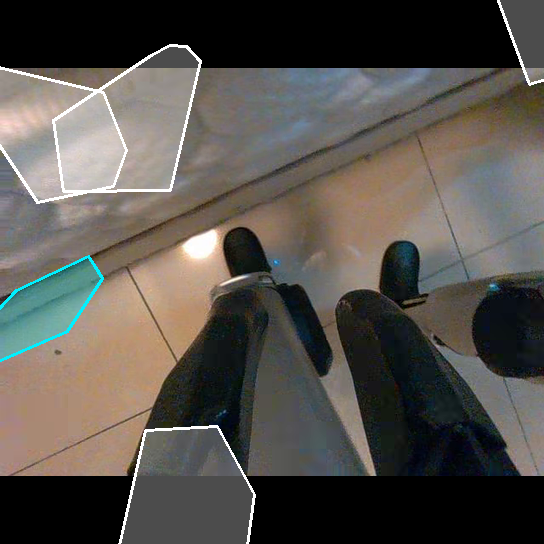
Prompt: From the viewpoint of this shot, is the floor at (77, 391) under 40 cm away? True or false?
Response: false

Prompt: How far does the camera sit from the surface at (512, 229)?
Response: Maybe 63.2 cm.

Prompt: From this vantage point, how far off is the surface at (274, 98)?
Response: Around 14.4 cm.

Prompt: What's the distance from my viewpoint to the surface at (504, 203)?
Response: 62.3 cm from the camera.

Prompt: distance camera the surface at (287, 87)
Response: About 14.0 cm from the camera.

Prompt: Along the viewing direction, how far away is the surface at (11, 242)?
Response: 19.1 cm from the camera.

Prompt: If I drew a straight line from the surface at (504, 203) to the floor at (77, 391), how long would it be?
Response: It comes to 83.6 cm.

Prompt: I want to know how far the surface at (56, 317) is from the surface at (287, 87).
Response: Just about 60.0 cm.

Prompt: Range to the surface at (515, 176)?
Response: Close to 61.8 cm.

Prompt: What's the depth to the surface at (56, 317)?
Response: 58.3 cm, roughly.

